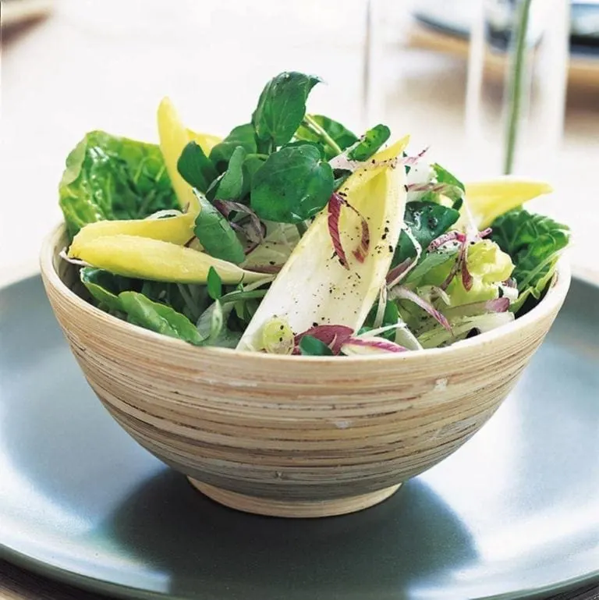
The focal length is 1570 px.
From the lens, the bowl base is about 47.6 cm away.
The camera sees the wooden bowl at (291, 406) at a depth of 42.6 cm.
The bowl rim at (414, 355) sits 42.7 cm from the camera.
